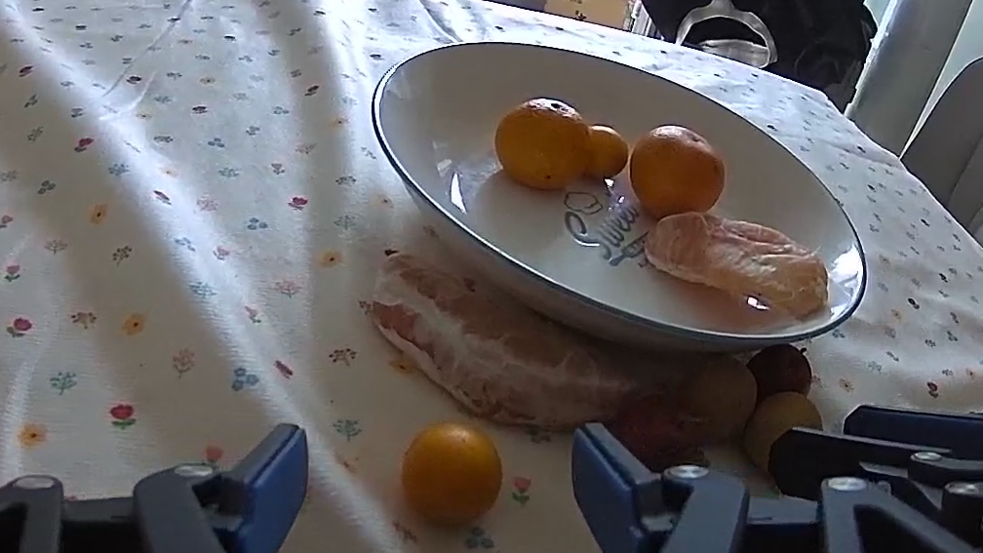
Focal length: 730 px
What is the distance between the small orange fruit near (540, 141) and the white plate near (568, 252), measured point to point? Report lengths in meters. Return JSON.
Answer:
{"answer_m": 0.048}
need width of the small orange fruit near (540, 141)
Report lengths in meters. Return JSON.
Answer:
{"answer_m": 0.038}
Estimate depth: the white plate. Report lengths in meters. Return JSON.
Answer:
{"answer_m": 0.273}
